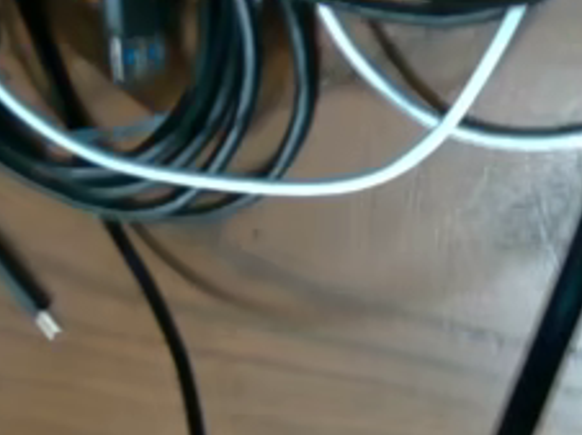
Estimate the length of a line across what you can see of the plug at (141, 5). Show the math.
True size ≈ 1.5 cm
Edge pixels: (101, 9), (168, 3)
Size in the image = √((168 − 101)² + (9 − 3)²) = 67 px
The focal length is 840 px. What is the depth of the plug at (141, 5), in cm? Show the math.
Depth = focal length × true size / size in the image = 840 × 1.5 / 67 = 18.8 cm
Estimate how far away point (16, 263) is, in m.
0.273
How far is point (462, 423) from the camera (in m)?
0.225
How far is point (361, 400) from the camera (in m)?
0.237
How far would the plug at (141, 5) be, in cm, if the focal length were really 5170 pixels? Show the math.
Depth = focal length × true size / size in the image = 5170 × 1.5 / 67 = 115.7 cm
